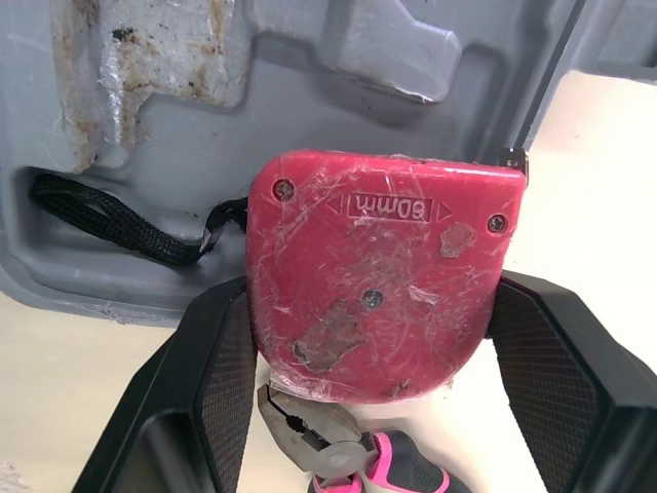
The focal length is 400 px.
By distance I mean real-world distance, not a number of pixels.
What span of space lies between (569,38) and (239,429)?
11.5cm

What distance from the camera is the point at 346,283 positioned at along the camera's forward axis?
3.47 inches

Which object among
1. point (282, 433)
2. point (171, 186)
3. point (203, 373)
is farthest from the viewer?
point (282, 433)

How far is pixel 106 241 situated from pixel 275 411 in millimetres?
87

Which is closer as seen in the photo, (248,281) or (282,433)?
(248,281)

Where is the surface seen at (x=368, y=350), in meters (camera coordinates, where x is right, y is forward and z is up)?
(0.009, 0.094, -0.024)

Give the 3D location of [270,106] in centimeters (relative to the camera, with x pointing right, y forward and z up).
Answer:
(-1.5, 10.3, 3.6)

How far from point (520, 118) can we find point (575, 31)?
0.072ft

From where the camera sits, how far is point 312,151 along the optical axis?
8.3cm

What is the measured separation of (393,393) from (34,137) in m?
0.098

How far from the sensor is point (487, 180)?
8.5 cm

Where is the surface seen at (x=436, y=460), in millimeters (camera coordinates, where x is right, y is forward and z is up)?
(55, 206, -110)

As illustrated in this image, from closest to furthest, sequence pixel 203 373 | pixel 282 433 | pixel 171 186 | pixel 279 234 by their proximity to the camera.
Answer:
pixel 203 373, pixel 279 234, pixel 171 186, pixel 282 433

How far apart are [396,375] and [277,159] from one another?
0.057 m

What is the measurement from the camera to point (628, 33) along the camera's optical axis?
0.303ft

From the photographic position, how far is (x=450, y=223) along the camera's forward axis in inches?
3.40

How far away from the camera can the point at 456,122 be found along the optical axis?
114mm

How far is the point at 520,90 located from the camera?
0.346ft

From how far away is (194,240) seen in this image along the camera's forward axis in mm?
109

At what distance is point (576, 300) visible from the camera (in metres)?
0.077

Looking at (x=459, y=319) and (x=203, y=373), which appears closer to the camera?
(x=203, y=373)

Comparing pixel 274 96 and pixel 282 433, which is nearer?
pixel 274 96

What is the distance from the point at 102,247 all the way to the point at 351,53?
7.8cm
